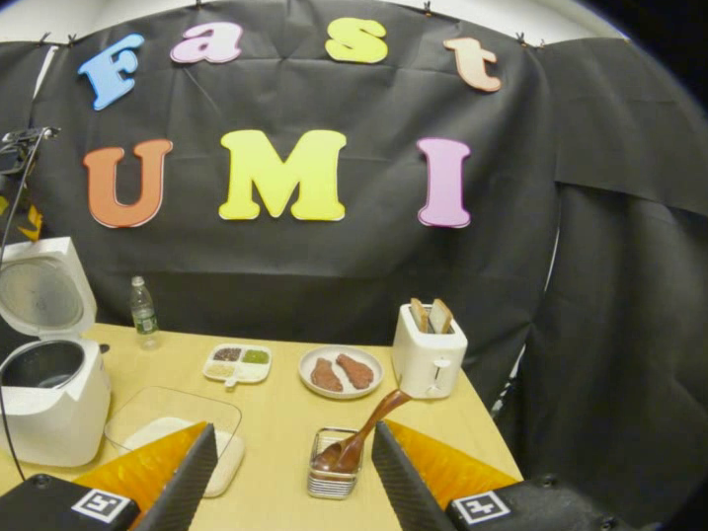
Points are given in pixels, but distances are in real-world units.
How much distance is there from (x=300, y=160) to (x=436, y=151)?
402 mm

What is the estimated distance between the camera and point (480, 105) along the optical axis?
853mm

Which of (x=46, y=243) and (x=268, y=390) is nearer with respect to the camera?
(x=46, y=243)

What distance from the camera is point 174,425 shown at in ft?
1.475

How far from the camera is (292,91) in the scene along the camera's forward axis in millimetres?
809

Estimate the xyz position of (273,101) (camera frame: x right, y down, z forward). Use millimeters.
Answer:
(-209, -566, 808)

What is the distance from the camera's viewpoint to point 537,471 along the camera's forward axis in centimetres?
73.1

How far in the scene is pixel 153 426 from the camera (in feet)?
1.413

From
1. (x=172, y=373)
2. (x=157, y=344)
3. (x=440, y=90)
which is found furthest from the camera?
(x=440, y=90)

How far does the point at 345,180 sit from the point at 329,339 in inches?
21.58

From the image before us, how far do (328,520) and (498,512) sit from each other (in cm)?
42.8

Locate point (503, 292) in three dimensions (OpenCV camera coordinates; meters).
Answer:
(0.512, 0.086, 0.996)

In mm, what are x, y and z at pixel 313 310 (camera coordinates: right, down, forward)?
(-120, 152, 938)

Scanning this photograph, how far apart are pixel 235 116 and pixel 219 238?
0.423m

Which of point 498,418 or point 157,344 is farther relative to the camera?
point 498,418

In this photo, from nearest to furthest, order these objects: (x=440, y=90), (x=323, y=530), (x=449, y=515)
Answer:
1. (x=449, y=515)
2. (x=323, y=530)
3. (x=440, y=90)

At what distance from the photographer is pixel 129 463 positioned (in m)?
0.070

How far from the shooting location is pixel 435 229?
3.052 ft

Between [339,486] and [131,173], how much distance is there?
101.4 centimetres

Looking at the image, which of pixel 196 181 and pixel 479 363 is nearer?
pixel 196 181

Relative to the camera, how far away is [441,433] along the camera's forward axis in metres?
0.530

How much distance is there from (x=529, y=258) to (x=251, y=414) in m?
0.990

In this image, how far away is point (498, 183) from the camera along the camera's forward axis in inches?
35.97
